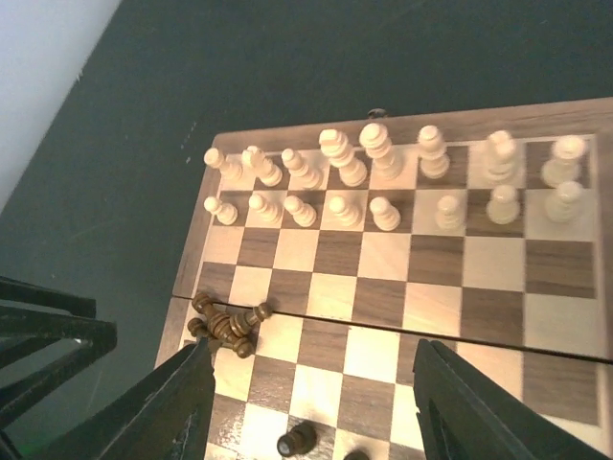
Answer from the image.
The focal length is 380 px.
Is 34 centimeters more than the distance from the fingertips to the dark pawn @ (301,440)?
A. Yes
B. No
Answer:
A
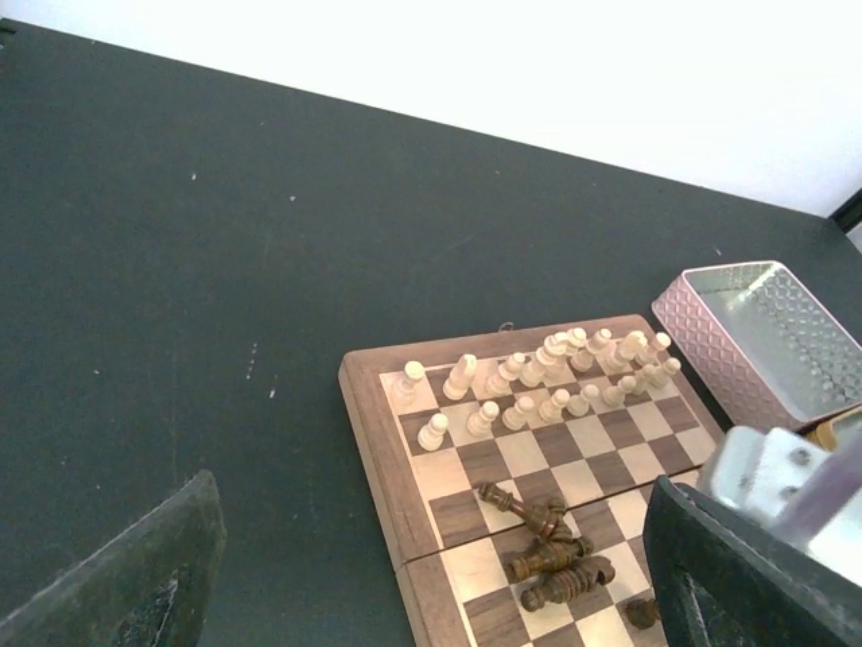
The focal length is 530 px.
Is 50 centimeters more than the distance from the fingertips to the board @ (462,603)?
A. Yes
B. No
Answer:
A
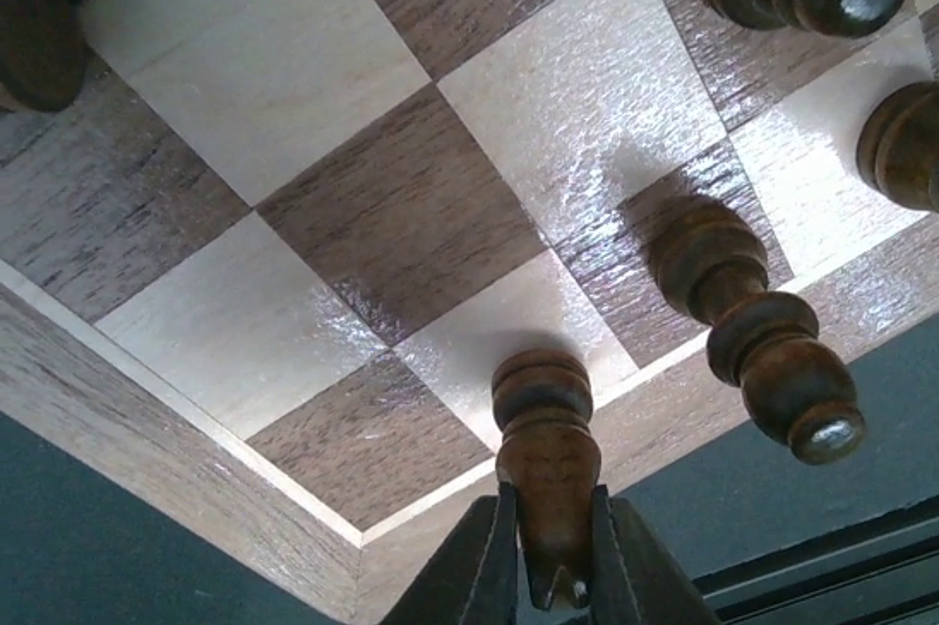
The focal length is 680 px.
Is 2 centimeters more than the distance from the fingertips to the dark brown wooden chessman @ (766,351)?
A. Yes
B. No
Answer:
B
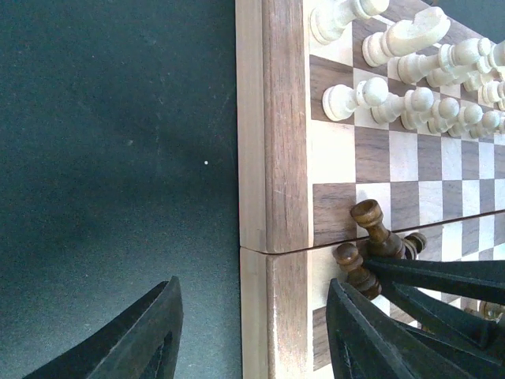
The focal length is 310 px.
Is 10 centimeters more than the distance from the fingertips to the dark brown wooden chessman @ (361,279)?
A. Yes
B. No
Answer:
A
